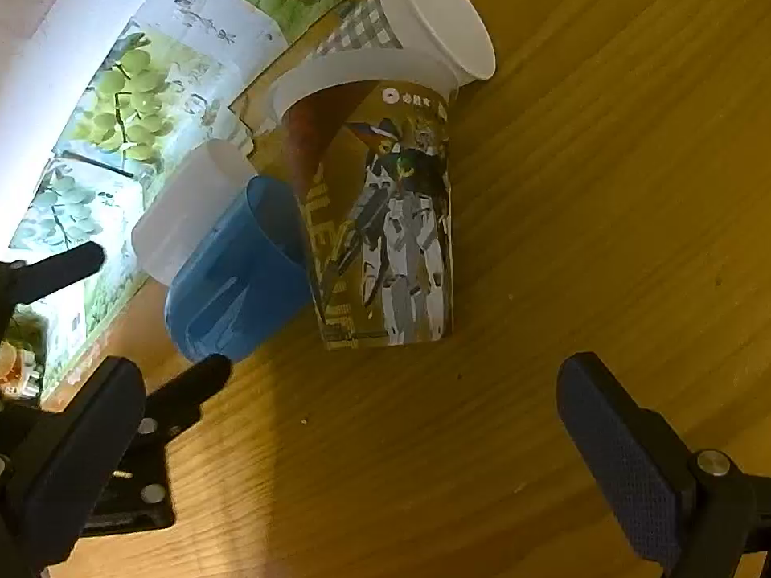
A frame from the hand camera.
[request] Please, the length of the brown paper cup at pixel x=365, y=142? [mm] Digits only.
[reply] 115
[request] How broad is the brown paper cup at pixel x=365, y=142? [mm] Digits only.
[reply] 62
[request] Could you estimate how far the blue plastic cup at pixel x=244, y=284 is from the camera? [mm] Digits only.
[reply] 249
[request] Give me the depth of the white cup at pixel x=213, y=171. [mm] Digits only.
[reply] 297
